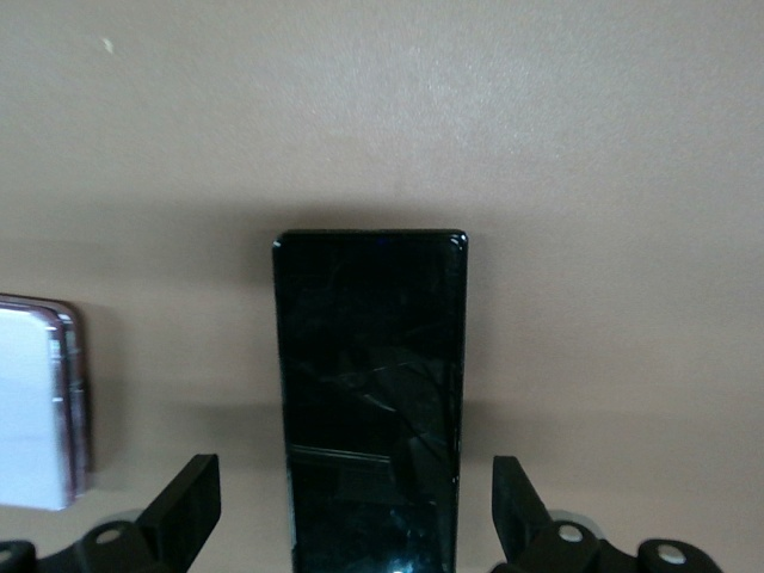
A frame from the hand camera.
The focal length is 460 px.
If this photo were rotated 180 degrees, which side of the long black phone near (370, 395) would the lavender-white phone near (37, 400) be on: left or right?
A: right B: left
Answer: A
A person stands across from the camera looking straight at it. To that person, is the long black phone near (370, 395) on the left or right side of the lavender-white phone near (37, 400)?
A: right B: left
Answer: B
